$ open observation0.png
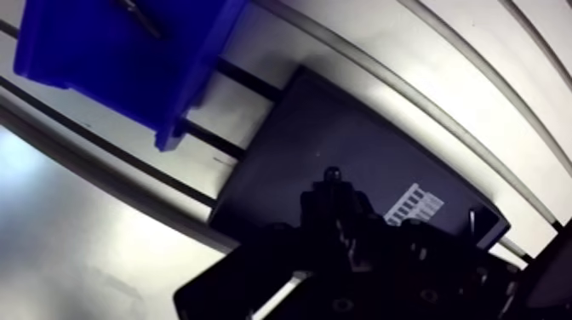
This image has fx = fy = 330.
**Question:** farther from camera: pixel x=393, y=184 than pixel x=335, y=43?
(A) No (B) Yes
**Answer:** B

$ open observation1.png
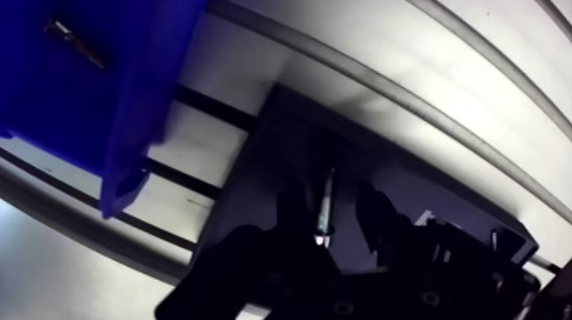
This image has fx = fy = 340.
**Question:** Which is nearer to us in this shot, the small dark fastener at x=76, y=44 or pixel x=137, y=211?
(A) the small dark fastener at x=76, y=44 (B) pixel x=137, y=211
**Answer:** A

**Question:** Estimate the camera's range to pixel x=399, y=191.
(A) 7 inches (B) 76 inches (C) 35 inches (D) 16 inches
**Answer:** A

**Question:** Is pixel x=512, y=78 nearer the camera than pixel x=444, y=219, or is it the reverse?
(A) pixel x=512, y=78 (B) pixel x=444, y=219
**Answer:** A

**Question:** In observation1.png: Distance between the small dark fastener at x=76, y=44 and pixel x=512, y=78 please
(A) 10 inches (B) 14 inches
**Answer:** A

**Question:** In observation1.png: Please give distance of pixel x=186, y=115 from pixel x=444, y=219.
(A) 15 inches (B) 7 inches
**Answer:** B

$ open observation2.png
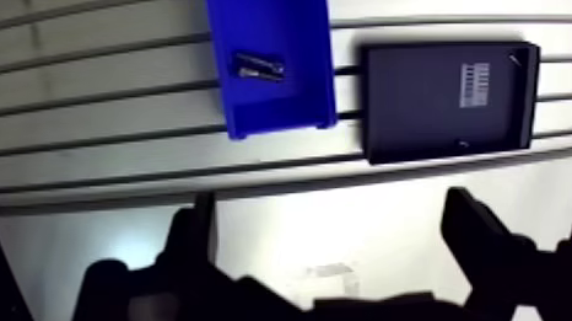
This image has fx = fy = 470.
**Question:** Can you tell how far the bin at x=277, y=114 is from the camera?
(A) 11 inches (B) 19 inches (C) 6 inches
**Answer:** B

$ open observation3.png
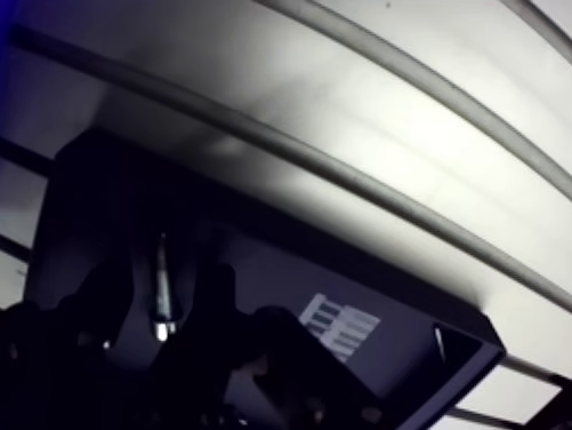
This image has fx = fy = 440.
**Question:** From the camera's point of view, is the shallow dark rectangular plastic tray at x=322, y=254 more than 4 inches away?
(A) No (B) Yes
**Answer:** B

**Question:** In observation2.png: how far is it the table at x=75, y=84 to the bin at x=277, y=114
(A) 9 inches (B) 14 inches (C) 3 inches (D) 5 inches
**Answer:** A

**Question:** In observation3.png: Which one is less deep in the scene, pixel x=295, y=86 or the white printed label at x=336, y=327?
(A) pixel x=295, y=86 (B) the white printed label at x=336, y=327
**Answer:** A

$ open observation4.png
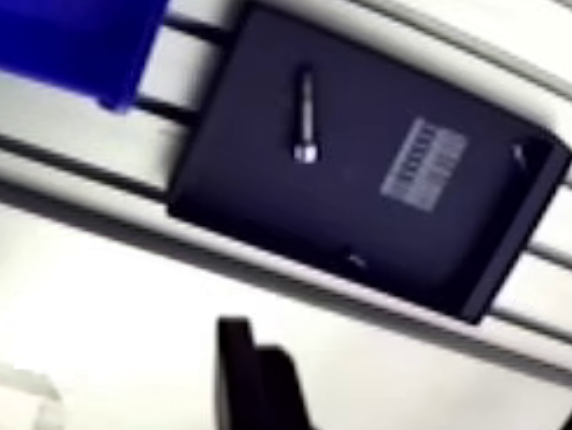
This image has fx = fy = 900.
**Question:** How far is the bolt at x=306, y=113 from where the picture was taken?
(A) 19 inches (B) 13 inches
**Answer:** A

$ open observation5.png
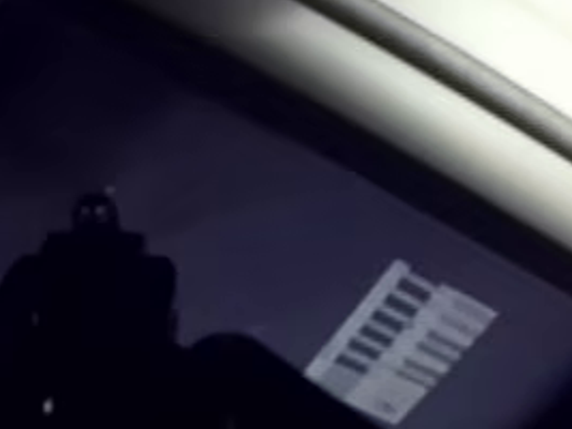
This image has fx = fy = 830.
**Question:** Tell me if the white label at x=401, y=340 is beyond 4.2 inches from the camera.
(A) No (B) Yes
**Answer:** B

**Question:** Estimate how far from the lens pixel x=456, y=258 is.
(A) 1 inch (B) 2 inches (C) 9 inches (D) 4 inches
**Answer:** C

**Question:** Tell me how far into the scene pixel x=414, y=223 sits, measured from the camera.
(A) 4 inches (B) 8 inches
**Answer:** B

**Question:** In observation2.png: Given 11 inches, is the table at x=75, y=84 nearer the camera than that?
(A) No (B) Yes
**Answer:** A

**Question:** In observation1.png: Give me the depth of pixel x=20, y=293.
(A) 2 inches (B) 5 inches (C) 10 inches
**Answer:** C

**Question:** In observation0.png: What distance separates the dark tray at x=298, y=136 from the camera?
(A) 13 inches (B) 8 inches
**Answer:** B

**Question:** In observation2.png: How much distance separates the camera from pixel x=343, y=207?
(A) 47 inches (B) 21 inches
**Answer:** B

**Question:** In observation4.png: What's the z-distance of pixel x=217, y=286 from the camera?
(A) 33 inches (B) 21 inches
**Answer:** B

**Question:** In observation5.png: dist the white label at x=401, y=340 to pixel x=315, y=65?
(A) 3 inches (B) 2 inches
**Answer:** A

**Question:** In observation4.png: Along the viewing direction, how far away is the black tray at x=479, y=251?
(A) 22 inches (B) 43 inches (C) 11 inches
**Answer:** A

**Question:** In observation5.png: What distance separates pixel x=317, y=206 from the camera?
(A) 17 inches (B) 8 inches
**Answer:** B

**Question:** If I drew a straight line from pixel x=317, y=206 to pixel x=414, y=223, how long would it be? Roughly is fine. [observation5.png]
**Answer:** 1 inch

